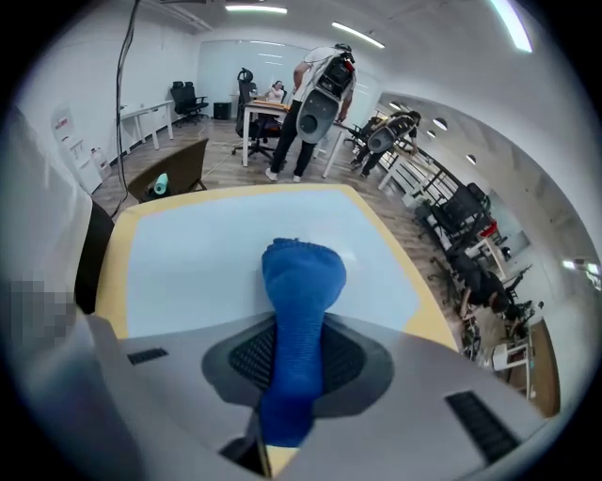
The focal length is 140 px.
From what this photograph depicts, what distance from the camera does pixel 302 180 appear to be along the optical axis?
1804 millimetres

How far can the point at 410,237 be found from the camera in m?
1.757

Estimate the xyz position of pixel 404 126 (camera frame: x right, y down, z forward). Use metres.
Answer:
(1.585, -1.781, 1.546)

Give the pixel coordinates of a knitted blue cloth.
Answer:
[301,283]

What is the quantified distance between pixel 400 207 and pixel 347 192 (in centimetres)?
250.0

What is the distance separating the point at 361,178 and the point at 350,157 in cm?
109.0

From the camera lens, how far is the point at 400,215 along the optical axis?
79.86 inches

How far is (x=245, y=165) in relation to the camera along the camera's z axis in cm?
163.3

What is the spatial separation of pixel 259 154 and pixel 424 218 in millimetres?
3116

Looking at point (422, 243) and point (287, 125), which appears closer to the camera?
point (287, 125)

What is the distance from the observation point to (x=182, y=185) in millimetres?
619

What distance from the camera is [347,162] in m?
2.794

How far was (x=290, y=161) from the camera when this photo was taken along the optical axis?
207.7 centimetres

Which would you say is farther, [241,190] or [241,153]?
[241,153]

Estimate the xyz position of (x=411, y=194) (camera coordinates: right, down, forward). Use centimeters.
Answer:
(208.7, -88.5, 225.8)

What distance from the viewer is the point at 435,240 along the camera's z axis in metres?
1.984

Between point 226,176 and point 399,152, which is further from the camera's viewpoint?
point 399,152

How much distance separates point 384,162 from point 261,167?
3606 mm
